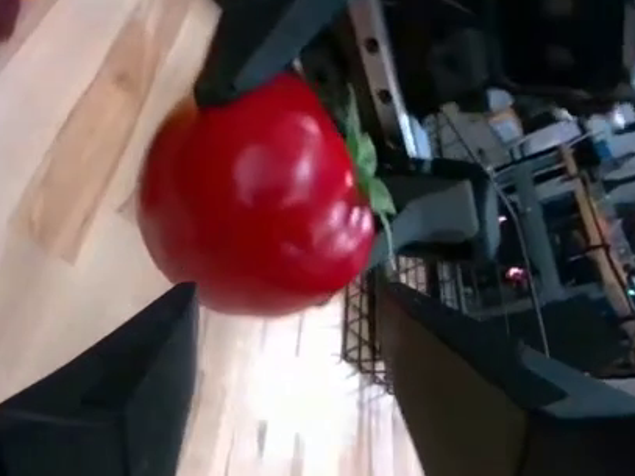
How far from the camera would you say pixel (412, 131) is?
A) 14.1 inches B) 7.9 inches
B
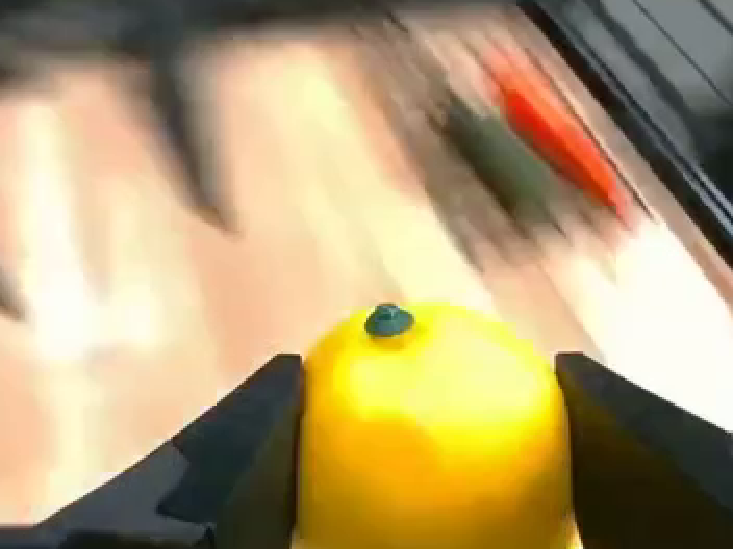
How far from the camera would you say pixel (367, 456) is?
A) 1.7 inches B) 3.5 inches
B
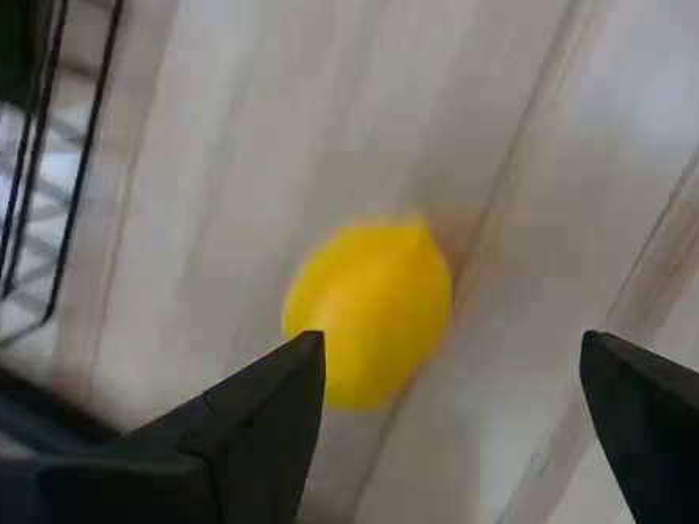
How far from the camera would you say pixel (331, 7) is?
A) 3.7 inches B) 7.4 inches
B
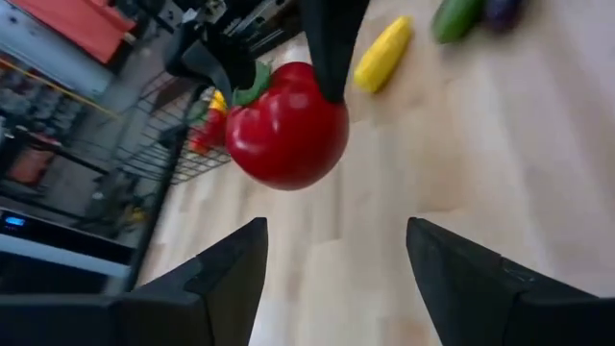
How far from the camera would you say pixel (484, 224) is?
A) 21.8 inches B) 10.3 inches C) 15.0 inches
B
